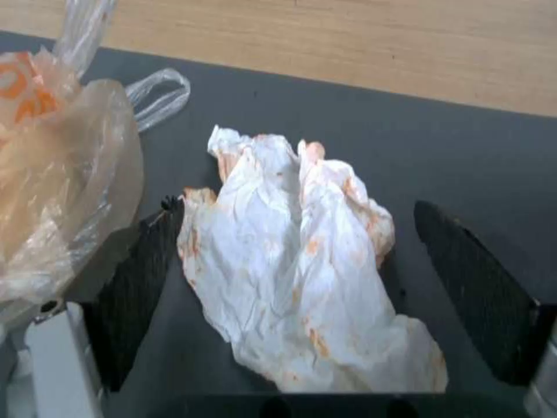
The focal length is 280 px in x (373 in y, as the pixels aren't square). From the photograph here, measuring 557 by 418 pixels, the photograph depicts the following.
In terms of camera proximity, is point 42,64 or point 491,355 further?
point 42,64

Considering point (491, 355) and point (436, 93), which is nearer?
point (491, 355)

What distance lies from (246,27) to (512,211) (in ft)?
0.661

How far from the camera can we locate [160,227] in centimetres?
10.1

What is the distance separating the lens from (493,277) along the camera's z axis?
0.081 metres

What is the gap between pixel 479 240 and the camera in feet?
0.289

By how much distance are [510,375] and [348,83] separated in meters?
0.158

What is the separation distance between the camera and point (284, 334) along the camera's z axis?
91mm

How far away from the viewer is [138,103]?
0.522 feet

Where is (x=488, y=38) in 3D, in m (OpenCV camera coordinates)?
(0.193, -0.121, 0.262)

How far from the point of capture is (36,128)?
3.55 inches

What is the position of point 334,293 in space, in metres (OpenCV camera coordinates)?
(0.017, 0.020, 0.092)

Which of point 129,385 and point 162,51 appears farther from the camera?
point 162,51

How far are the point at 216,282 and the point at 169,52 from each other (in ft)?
0.500

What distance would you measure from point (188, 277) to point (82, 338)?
4.2 centimetres

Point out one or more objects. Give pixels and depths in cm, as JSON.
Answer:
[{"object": "knotted bag", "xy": [54, 175], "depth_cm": 9.3}]

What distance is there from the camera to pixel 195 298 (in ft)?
0.363

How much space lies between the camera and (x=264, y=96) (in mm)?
178
